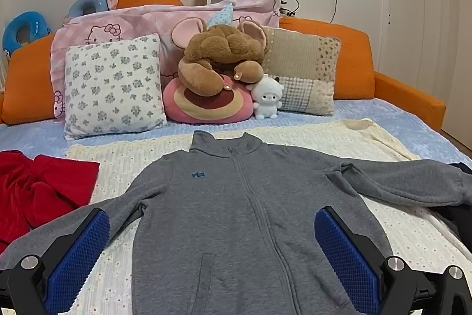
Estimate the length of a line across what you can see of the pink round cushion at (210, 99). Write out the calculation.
Physical size ~ 33.5 cm
Endpoints: (163, 102), (251, 98)
Apparent size = sqrt((251 - 163)**2 + (102 - 98)**2) = 88 px
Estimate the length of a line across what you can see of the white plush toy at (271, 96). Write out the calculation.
Physical size ~ 11.9 cm
Endpoints: (253, 102), (282, 93)
Apparent size = sqrt((282 - 253)**2 + (102 - 93)**2) = 30 px
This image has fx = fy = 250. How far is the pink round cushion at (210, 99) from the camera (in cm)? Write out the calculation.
Distance = focal length * physical size / apparent size = 250 * 33.5 / 88 = 95.2 cm
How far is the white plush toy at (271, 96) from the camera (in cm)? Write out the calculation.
Distance = focal length * physical size / apparent size = 250 * 11.9 / 30 = 99.2 cm
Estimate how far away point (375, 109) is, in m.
1.04
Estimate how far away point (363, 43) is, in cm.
114.8
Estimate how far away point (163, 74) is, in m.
1.00
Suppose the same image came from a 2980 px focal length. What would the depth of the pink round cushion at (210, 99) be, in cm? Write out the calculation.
Distance = focal length * physical size / apparent size = 2980 * 33.5 / 88 = 1134.4 cm
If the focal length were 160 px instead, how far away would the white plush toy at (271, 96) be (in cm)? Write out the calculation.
Distance = focal length * physical size / apparent size = 160 * 11.9 / 30 = 63.5 cm
